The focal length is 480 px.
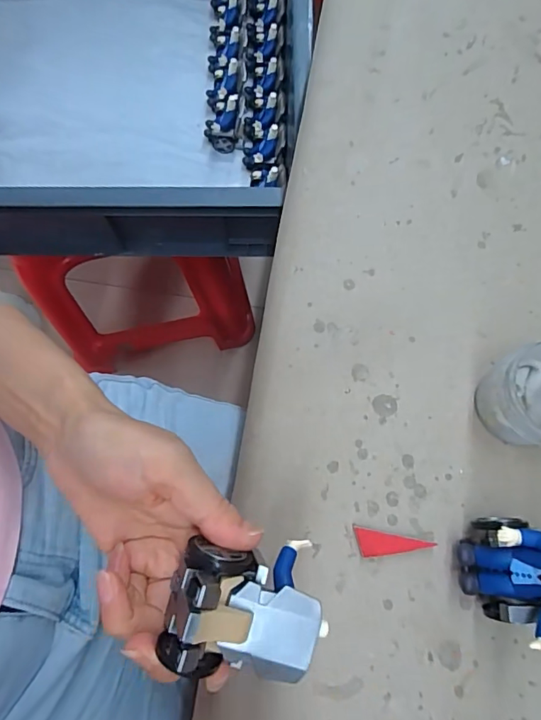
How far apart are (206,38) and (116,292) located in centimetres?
62.0

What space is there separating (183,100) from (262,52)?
0.377 ft

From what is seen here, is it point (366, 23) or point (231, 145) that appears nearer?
point (366, 23)

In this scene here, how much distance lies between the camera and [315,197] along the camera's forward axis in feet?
1.062

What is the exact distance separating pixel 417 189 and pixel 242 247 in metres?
0.263

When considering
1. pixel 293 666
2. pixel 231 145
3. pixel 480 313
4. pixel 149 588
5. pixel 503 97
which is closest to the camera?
pixel 293 666

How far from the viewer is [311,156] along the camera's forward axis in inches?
13.19

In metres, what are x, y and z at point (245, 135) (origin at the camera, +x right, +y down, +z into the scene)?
(-0.032, -0.280, 0.599)

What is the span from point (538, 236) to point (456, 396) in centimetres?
12.4

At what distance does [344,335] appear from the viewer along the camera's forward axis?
29.8 cm

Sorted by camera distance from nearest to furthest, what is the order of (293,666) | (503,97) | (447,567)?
(293,666) < (447,567) < (503,97)

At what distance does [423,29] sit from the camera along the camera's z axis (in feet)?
1.209

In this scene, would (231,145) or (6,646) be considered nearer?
(6,646)

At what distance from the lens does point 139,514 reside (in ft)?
0.751

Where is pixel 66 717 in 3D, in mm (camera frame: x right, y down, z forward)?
(-164, 286, 377)

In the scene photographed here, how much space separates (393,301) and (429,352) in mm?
39

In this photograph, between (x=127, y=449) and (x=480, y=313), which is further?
(x=480, y=313)

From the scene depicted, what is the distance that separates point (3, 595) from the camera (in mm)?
288

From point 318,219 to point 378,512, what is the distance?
187mm

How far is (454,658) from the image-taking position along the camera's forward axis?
254 mm

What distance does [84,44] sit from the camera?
0.649m

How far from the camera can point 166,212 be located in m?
0.458

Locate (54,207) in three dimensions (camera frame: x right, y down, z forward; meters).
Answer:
(-0.206, -0.146, 0.450)
